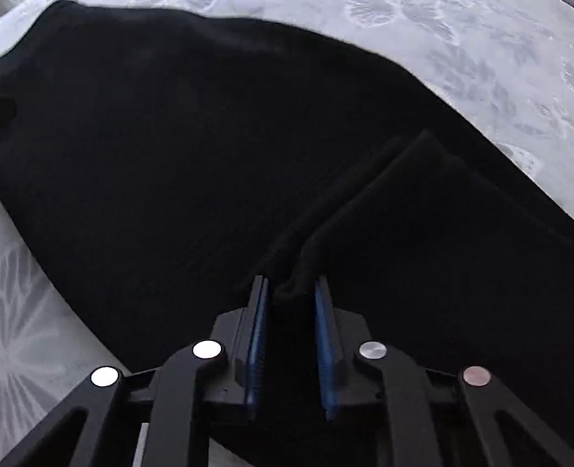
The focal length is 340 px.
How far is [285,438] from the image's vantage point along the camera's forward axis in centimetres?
11.0

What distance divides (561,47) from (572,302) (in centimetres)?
46.2

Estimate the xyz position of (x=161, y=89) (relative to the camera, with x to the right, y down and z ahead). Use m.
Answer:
(-0.077, -0.085, 0.182)

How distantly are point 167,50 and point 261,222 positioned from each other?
0.146m

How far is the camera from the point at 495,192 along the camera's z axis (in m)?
0.150

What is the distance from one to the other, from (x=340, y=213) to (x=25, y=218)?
170 mm

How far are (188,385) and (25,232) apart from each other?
0.499 feet

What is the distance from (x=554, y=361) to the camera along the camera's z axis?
0.117m

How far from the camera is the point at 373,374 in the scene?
0.074 m

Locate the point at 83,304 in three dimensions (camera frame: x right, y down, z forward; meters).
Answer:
(-0.093, 0.035, 0.135)

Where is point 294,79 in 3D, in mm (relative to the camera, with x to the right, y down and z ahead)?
(4, -89, 183)

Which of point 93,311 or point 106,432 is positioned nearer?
point 106,432

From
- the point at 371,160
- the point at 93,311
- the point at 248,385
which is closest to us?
the point at 248,385

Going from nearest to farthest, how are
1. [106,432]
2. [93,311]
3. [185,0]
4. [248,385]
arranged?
[106,432] < [248,385] < [93,311] < [185,0]

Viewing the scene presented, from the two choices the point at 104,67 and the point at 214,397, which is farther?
the point at 104,67

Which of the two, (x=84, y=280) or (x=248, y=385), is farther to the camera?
(x=84, y=280)

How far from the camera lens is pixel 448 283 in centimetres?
13.6

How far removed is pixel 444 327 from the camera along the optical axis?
0.129m

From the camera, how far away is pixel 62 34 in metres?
0.213

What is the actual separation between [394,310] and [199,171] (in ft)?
0.359

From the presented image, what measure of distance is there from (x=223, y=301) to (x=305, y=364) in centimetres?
4.2

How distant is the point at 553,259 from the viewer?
138 millimetres

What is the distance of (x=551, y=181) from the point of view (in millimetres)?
193
